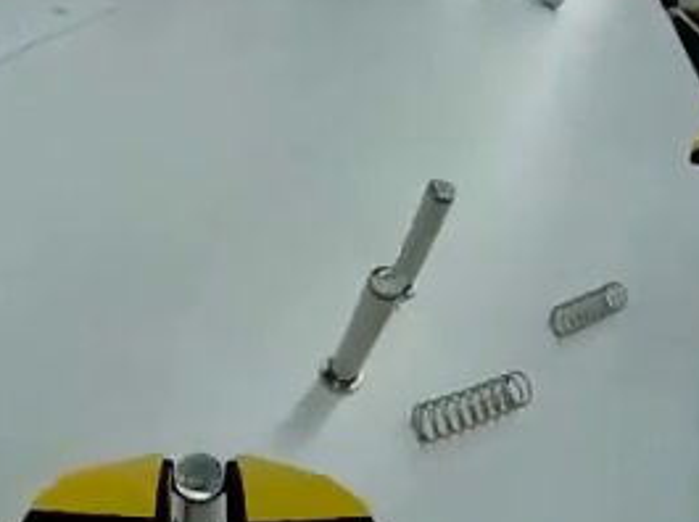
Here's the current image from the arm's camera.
Checking: how far is pixel column 101, row 75 from pixel column 486, row 386? Report lengths in cm. No need to be exact. Return JSON.
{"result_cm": 30}

What depth would a depth sensor at the camera report for pixel column 486, row 386? Report lengths in cm. No need to be exact. Return JSON.
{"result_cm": 23}

distance camera pixel column 634, row 512
Report lengths in cm. No need to be exact. Return JSON.
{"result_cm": 20}

